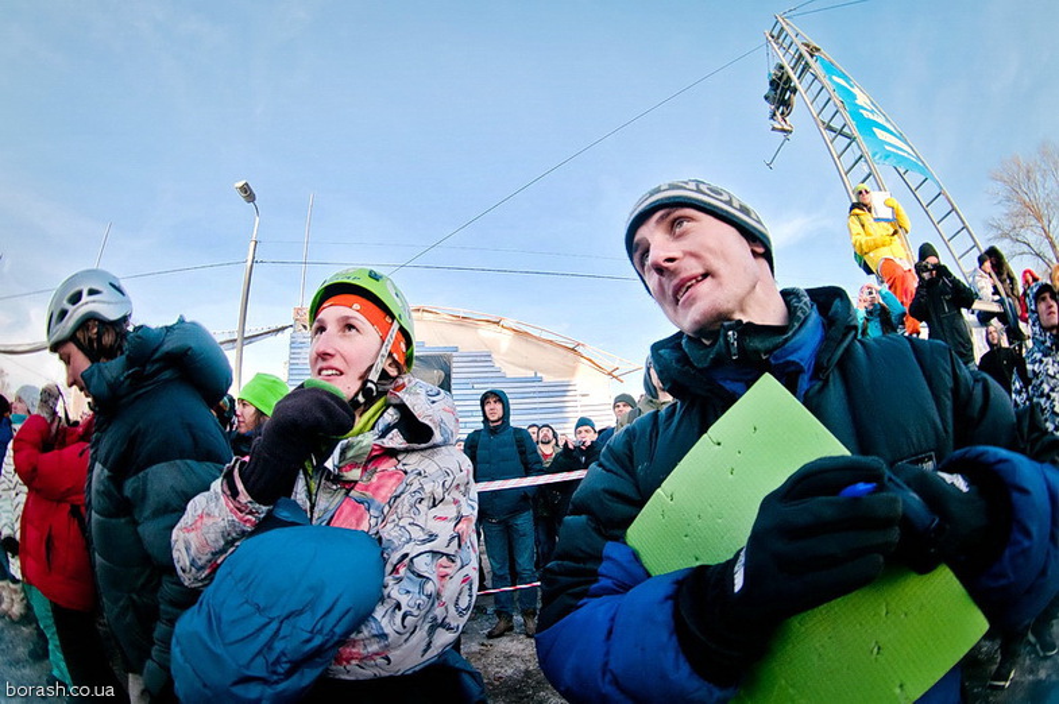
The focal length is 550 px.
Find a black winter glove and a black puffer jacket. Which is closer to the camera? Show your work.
Black winter glove: pixel (787, 564), depth ≈ 53.9 cm
Black puffer jacket: pixel (841, 397), depth ≈ 74.9 cm
Comparison: 53.9 < 74.9
Closer: black winter glove
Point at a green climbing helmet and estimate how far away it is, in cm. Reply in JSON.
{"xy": [374, 294], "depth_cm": 125.2}
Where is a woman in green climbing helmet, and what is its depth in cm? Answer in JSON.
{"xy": [355, 487], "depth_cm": 100.1}
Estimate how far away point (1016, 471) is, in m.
0.550
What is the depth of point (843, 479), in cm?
52.9
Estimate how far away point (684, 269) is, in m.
0.858
